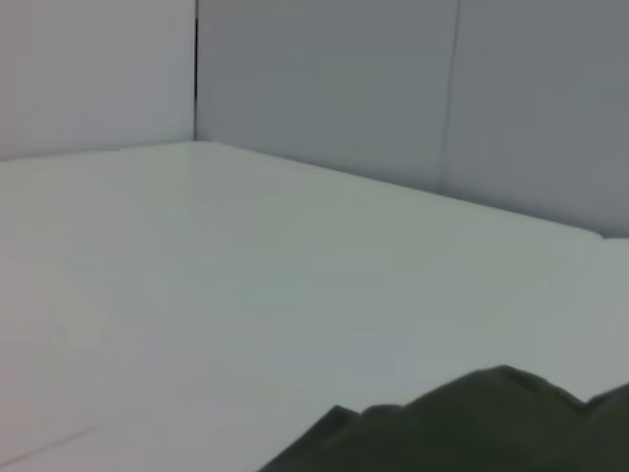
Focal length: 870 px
What distance is the point at (409, 274) from the camera at? (Unit: centimeters)
Answer:
~68.4 cm
So how far away from us is the point at (445, 422) in this picture? (Unit: centimeters)
Answer:
~44.4 cm
Judging from the image, how far is the point at (445, 422) from the point at (269, 164)? (Unit: centimeters)
Answer:
~66.5 cm
Compute the depth of the point at (585, 328) in camera coordinates. (Unit: centimeters)
Answer:
~59.3 cm
Is the point at (261, 164) nearer the camera than the point at (563, 164), or is it the reverse?
Answer:
The point at (563, 164)
What is the distance between the camera and the point at (269, 164)? (Unit: centimeters)
Answer:
~107.2 cm
